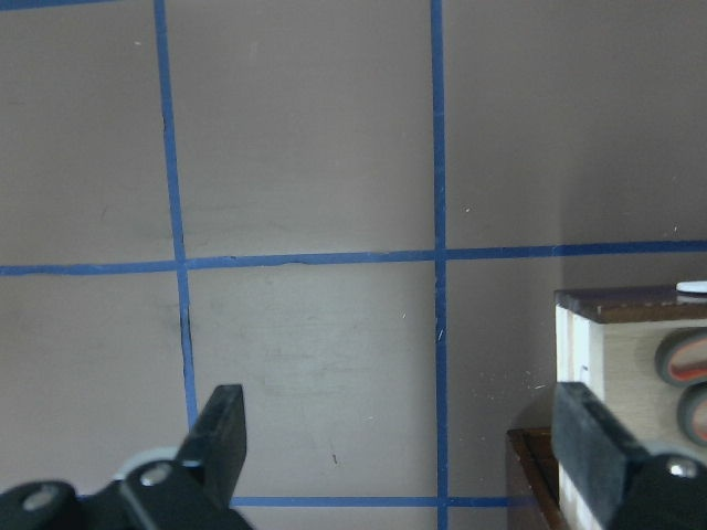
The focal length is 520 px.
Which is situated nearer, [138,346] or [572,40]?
[572,40]

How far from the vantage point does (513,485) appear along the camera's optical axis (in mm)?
444

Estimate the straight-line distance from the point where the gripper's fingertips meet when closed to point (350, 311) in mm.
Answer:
310

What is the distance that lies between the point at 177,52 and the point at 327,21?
133 millimetres

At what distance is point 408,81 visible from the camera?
438mm

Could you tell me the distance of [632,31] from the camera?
1.383 ft

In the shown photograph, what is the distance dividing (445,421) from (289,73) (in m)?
0.340

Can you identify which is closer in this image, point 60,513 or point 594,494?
point 60,513

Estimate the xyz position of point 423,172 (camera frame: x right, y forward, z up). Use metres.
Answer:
(0.053, 0.447, 0.079)

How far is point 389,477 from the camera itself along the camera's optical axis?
0.486m

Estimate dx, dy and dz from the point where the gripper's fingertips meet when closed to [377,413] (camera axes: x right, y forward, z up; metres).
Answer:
(0.002, 0.320, -0.100)

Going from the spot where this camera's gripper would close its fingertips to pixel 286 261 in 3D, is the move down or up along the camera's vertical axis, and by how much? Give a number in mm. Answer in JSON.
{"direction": "up", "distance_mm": 41}

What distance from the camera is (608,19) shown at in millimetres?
421

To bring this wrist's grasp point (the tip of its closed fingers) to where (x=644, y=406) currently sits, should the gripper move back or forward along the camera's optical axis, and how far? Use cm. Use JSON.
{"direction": "forward", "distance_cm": 18.3}

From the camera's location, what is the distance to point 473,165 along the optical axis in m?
0.444

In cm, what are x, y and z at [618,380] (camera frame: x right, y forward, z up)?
(16.9, 34.1, -7.7)

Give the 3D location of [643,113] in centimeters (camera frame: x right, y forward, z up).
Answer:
(23.4, 43.0, 12.6)

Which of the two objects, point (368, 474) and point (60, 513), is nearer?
point (60, 513)

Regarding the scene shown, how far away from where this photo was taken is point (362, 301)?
0.466m

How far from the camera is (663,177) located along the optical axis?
0.435 meters

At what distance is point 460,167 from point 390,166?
2.35 inches

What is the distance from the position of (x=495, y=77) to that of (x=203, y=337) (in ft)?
1.136

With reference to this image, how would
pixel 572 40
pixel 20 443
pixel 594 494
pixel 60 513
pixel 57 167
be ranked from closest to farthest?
pixel 60 513, pixel 594 494, pixel 572 40, pixel 57 167, pixel 20 443

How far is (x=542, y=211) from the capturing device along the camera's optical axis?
445mm

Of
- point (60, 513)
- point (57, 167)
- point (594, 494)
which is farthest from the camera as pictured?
point (57, 167)

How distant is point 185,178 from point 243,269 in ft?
0.318
